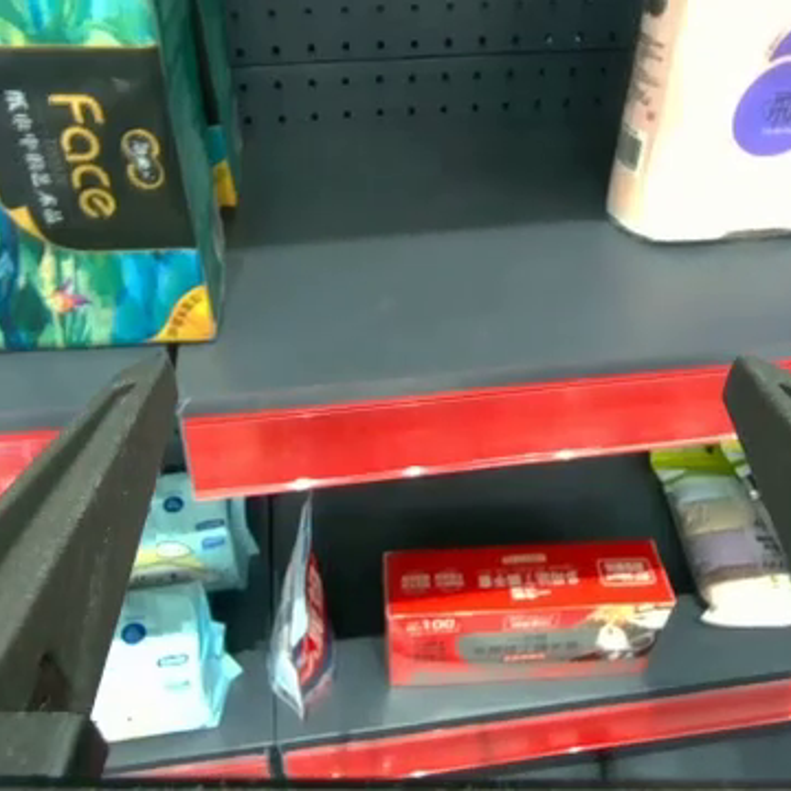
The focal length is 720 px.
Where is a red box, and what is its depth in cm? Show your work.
Position in the image: (530, 616)
Endpoints: (384, 619), (674, 602)
Apparent span = sqrt((674 - 384)**2 + (619 - 602)**2) = 290 px
Actual span ~ 23.9 cm
Distance from the camera = focal length * actual span / apparent span = 720 * 23.9 / 290 = 59.3 cm
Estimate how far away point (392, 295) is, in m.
0.400
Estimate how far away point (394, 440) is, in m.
0.344
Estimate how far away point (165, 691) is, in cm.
58.5
